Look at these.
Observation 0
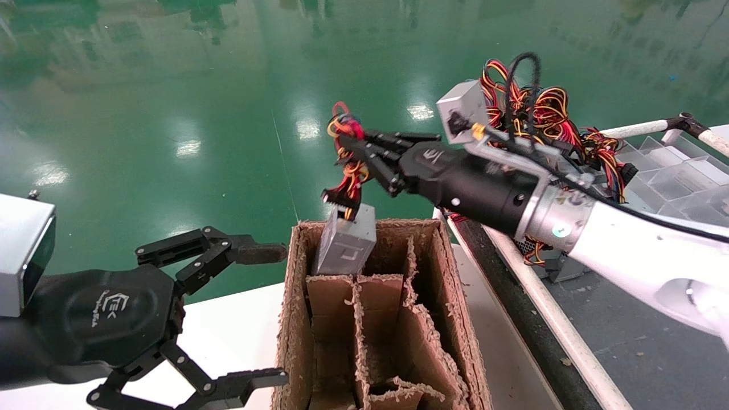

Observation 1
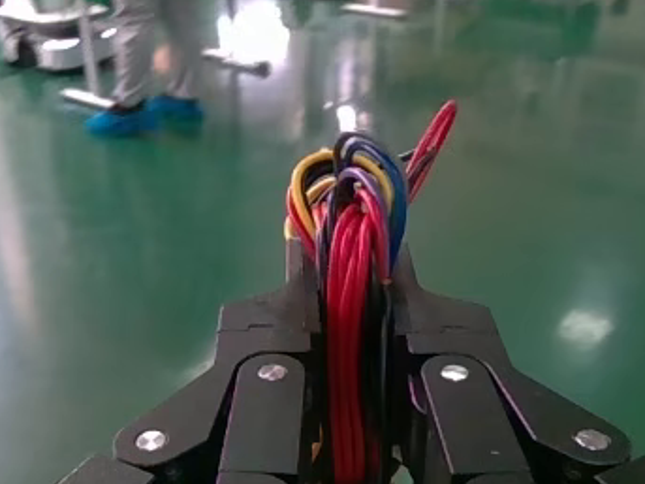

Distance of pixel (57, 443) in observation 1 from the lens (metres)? 1.84 m
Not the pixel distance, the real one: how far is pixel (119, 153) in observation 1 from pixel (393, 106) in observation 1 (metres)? 1.33 m
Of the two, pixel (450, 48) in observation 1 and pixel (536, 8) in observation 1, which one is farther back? pixel (536, 8) in observation 1
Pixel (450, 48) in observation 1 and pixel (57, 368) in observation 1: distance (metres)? 3.46 m
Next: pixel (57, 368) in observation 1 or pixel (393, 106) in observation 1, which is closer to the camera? pixel (57, 368) in observation 1
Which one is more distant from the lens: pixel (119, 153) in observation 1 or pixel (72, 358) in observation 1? pixel (119, 153) in observation 1
